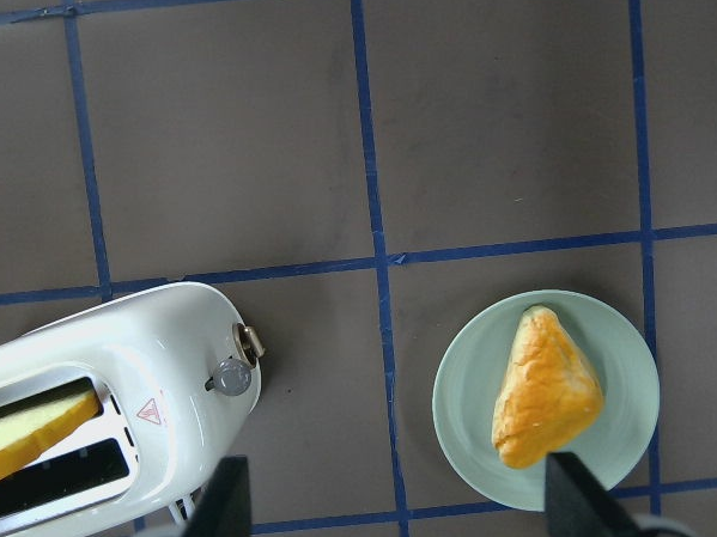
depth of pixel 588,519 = 0.121m.
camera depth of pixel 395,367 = 0.507m.
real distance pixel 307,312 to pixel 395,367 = 0.095m.
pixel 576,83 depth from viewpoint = 0.483m.
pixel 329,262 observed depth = 0.495m.
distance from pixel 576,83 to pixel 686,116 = 0.102m.
